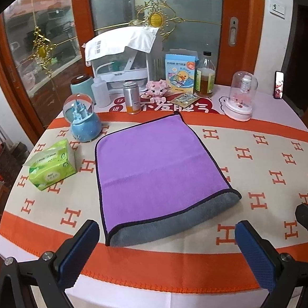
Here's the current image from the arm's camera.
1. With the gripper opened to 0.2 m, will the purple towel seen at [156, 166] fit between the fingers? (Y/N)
N
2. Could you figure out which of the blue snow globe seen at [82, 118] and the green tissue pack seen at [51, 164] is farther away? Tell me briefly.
The blue snow globe is the farther one.
